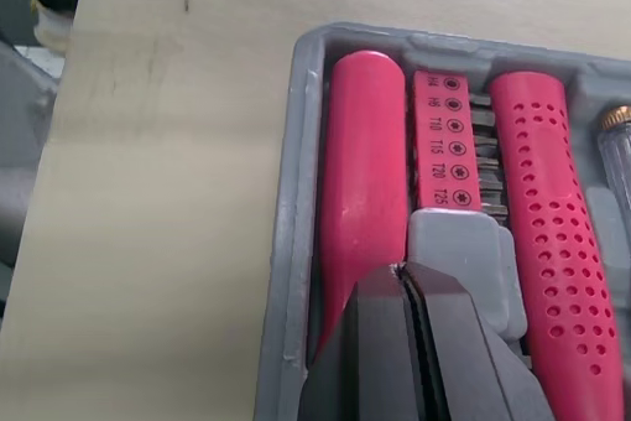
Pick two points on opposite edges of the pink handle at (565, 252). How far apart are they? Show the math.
Real span ≈ 2.0 cm
Edges: (518, 260), (596, 248)
Apparent span = √((596 - 518)² + (260 - 248)²) = 79 px
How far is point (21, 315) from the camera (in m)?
0.11
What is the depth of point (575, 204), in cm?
12.6
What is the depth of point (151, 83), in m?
0.15
